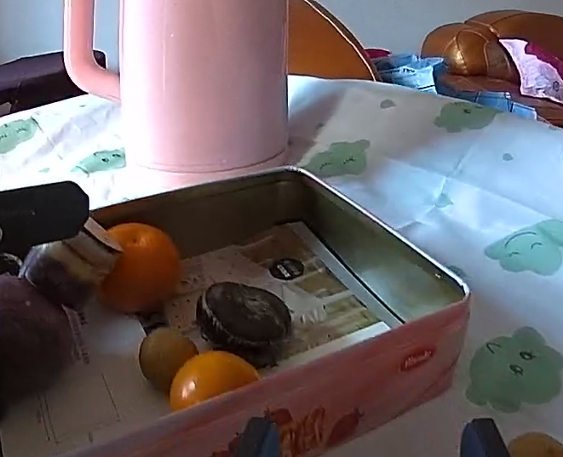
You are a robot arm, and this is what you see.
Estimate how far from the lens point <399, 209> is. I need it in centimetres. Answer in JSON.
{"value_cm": 36.9}

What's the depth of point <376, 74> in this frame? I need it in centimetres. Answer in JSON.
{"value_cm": 127.8}

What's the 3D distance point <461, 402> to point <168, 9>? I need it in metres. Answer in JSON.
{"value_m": 0.315}

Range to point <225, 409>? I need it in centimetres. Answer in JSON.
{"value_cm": 15.0}

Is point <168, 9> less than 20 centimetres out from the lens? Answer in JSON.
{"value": false}

